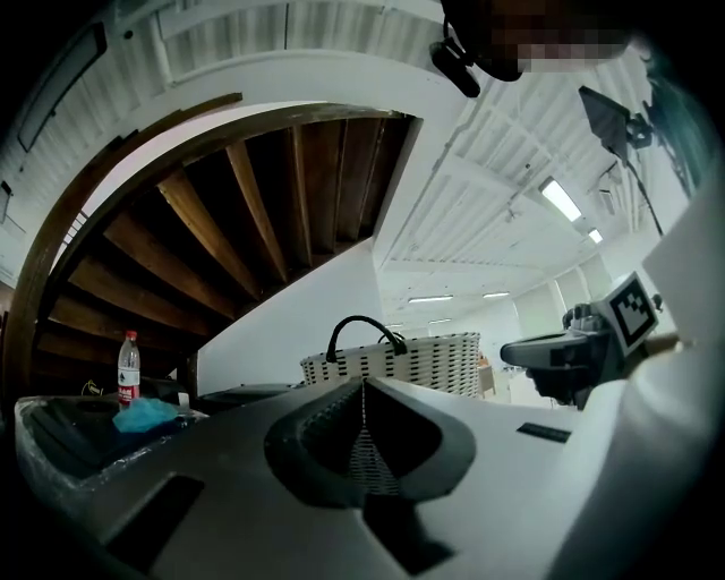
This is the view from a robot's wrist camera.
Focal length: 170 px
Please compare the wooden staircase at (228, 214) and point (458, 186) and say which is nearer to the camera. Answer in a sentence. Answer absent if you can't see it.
The nearer one is the wooden staircase at (228, 214).
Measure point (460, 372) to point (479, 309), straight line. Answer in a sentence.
That's roughly 642.4 centimetres.
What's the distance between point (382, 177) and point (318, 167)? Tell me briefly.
Looks like 60.4 centimetres.
